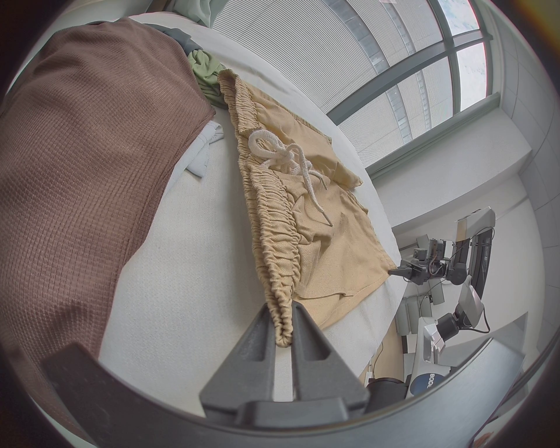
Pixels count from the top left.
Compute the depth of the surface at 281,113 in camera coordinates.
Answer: roughly 24.9 centimeters
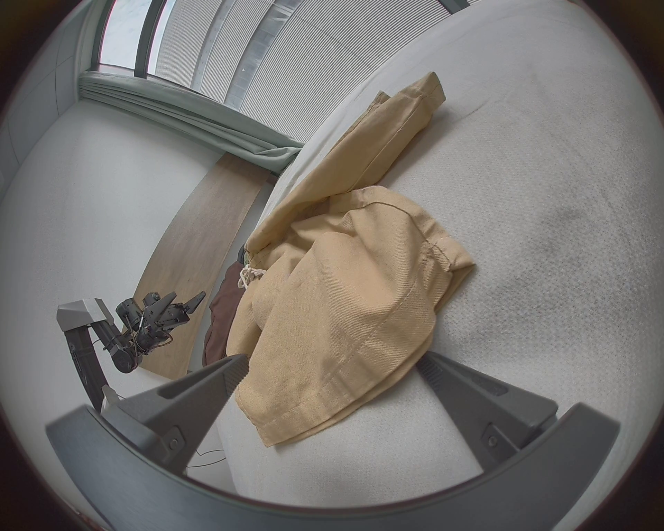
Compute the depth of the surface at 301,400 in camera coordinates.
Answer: roughly 10.7 centimeters
